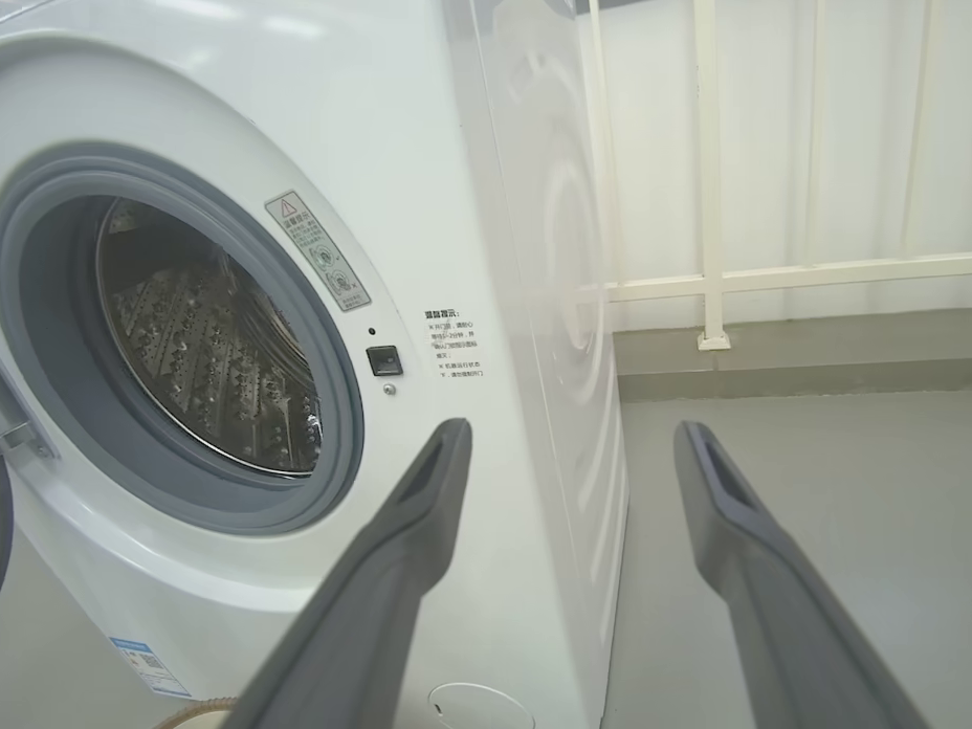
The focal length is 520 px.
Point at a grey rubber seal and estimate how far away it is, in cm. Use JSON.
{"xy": [193, 484], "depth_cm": 50.8}
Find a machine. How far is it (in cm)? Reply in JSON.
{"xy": [244, 233], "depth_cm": 33.5}
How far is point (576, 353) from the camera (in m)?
0.500
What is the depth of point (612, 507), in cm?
70.6
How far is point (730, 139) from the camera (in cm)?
114.2
